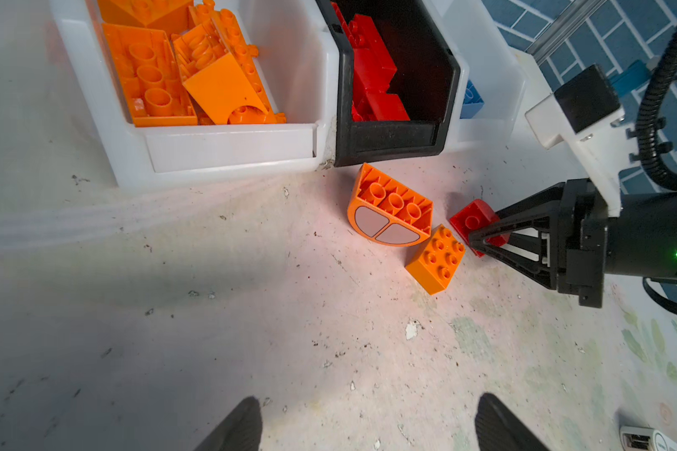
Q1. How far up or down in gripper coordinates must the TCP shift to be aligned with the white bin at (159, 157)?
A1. Up 6.0 cm.

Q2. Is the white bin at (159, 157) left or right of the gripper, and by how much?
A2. Left 10.3 cm.

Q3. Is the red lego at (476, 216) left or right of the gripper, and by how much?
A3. Right 10.2 cm.

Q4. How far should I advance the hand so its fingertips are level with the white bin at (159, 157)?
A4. 7.9 cm.

